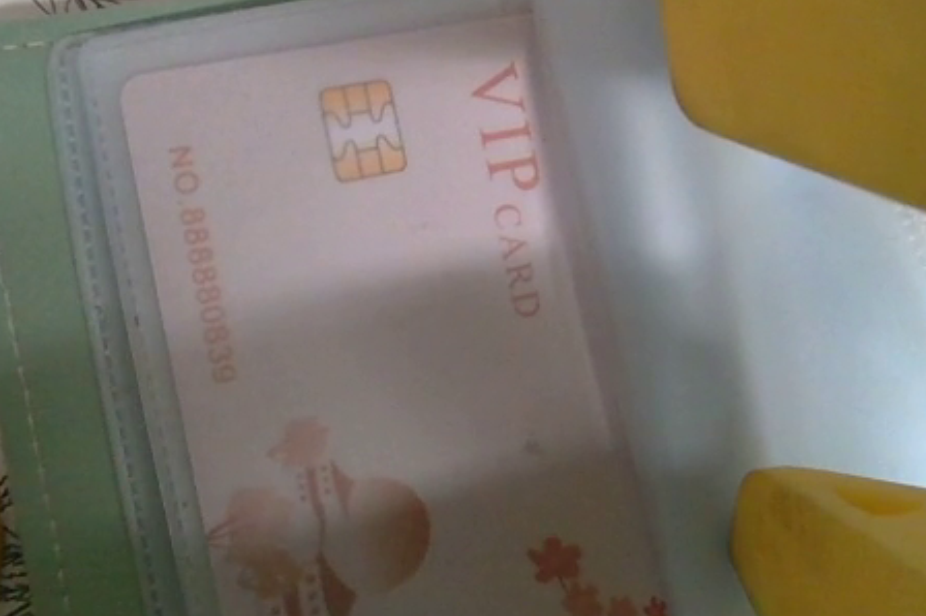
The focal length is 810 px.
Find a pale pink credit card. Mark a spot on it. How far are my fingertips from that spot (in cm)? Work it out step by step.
Where the fingertips would meet: at (396, 500), depth ≈ 9.4 cm
Pale pink credit card: at (418, 484), depth ≈ 9.2 cm
Ahead = object depth - fingertip depth = 9.2 - 9.4 = -0.2 cm
Right of the fingertips ≈ 0.2 cm
Down from the fingertips ≈ -0.2 cm
Straight-line distance = √(ahead² + right² + down²) = √((-0.2)² + 0.2² + (-0.2)²) = 0.3 cm
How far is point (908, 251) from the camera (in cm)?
10.5
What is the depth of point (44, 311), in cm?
9.2
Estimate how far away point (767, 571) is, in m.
0.092
